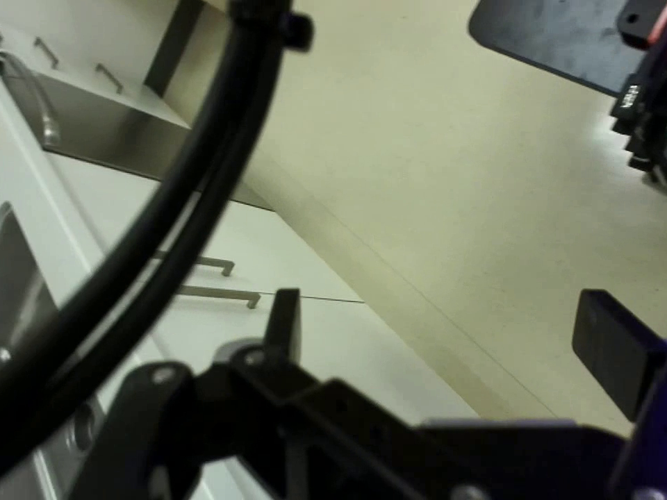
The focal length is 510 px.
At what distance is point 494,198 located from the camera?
1188 mm

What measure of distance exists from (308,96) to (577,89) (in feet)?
2.61

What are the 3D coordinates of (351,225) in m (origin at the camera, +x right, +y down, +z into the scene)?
(0.050, -0.070, 1.446)

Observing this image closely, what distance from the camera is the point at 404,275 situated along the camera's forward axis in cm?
133.0

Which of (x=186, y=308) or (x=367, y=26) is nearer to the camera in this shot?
(x=186, y=308)

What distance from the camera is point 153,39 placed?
2.17 metres

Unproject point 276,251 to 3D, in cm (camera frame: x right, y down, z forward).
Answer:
(-15.1, 0.5, 136.4)

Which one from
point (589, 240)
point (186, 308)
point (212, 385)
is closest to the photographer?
point (212, 385)

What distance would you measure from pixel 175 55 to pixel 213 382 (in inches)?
94.43

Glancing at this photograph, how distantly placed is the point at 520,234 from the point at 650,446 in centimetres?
113.3

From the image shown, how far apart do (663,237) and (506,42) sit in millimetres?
716

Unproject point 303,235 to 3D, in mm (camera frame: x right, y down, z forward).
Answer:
(-92, -43, 1558)

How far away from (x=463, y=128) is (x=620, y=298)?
52.2 cm

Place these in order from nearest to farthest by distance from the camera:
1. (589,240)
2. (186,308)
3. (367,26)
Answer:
(186,308)
(589,240)
(367,26)

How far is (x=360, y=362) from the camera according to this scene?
107.8cm

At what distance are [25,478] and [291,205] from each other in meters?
0.96

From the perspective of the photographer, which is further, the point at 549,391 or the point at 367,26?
the point at 367,26

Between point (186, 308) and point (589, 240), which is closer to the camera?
point (186, 308)

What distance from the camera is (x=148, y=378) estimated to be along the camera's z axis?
0.347 feet

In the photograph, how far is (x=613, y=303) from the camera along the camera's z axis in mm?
145

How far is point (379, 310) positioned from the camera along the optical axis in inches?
53.71

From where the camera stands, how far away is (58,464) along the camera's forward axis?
3.421ft

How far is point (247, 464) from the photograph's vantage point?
0.377ft
